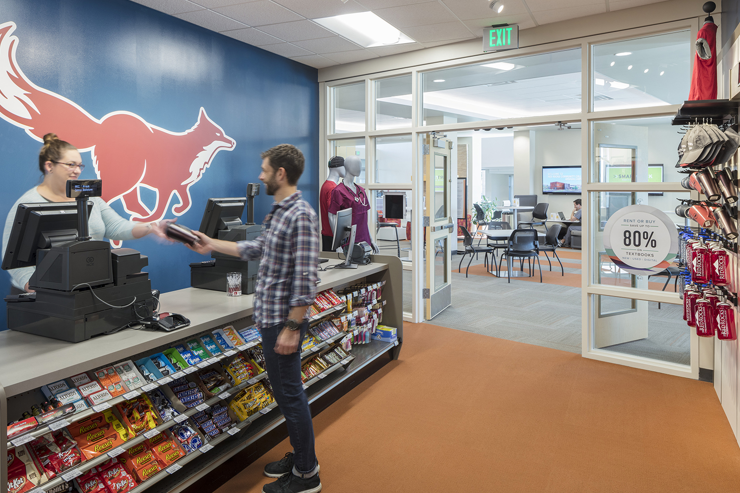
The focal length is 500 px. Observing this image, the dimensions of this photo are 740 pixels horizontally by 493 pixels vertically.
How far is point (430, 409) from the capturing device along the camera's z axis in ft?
11.2

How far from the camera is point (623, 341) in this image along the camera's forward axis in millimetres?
4587

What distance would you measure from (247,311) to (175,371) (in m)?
0.52

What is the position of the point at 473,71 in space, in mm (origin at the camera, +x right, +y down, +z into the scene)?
(1092, -1855, 5235)

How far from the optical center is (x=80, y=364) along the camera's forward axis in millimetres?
1817

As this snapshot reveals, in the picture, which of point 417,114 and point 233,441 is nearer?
point 233,441

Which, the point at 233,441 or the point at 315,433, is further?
the point at 315,433

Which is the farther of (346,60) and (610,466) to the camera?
(346,60)

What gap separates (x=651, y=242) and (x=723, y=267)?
3.98 feet

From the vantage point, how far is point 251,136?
16.2 ft

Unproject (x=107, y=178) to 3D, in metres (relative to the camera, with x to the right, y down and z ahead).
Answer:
(-1.95, -0.50, 3.65)

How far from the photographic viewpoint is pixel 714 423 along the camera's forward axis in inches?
126

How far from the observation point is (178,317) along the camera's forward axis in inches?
92.2

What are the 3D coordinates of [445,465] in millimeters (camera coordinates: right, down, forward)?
(410, 1195, 2721)

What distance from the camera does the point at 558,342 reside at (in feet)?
16.3

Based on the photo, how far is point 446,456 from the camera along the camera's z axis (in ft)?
9.24

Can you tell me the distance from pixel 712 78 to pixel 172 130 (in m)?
3.97

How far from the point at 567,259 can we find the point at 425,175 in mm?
6616

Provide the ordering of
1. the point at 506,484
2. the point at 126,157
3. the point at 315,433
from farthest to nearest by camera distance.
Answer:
the point at 126,157 → the point at 315,433 → the point at 506,484

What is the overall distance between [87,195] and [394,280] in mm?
2687

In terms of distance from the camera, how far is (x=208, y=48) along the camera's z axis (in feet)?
14.5

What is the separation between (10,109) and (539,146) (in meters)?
13.1

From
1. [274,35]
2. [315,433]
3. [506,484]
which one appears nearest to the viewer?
[506,484]
